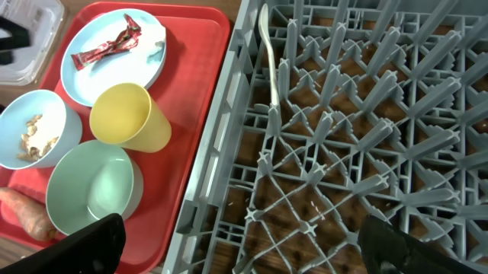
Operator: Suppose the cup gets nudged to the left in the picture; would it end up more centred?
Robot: no
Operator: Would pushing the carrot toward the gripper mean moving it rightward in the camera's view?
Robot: yes
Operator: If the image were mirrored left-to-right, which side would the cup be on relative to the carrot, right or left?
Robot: left
